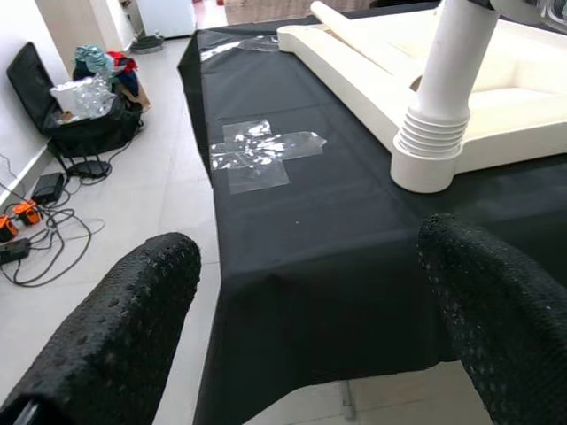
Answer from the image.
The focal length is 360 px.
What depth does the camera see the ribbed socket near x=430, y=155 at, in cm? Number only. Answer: 28.4
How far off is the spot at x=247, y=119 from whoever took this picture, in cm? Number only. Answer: 45.8
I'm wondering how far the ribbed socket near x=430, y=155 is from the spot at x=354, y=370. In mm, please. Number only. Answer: 183
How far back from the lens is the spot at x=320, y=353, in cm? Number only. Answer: 28.0
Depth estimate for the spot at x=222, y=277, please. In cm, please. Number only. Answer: 26.1
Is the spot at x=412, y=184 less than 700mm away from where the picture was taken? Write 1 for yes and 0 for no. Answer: 1
